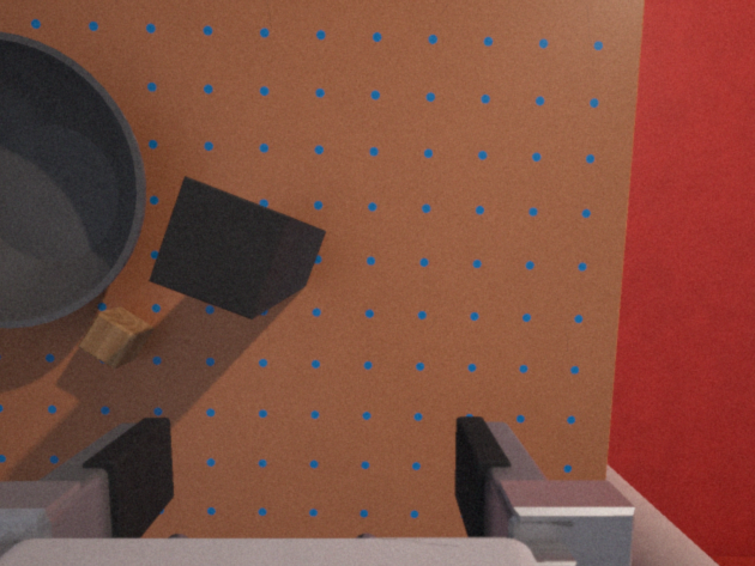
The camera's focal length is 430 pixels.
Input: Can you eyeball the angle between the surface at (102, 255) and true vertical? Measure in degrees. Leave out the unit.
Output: 49
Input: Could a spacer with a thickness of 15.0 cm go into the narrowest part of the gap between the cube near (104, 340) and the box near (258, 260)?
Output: No.
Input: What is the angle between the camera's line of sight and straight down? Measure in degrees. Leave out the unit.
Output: 5
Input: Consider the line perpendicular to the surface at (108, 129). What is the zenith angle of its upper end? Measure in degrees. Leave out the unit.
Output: 45
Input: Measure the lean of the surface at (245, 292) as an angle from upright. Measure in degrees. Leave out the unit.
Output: 90
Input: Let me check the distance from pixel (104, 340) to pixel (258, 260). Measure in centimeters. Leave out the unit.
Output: 17.4
